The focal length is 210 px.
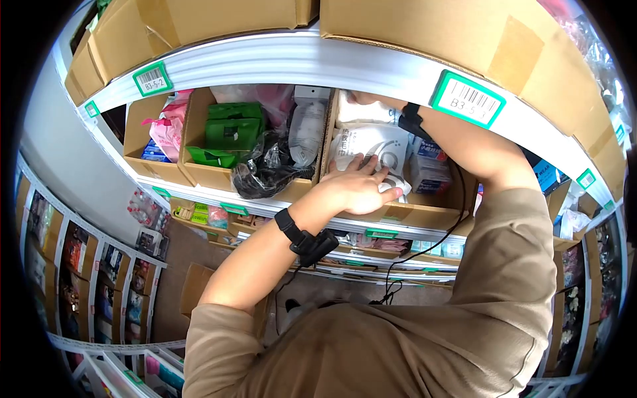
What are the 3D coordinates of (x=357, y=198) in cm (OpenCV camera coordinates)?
(4.2, 0.3, 29.9)

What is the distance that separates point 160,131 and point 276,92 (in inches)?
11.39

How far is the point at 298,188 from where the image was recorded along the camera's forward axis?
1.186 ft

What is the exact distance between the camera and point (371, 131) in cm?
43.0

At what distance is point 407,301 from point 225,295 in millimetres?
1563

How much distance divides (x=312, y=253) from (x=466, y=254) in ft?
0.768

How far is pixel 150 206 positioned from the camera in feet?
4.278

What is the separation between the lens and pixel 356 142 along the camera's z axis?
0.434 metres

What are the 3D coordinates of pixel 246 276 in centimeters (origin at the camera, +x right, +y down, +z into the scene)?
(-11.0, 10.6, 24.3)

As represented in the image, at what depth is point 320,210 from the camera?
0.280m

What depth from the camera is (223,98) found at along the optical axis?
39.3 cm

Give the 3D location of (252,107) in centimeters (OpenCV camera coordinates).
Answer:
(-17.2, -19.9, 40.8)

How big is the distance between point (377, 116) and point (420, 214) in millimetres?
278

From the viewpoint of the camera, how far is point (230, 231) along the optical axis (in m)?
0.683

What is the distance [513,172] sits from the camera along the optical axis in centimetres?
16.1

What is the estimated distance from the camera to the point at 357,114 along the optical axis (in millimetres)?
483

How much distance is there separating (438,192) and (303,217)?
0.345 meters
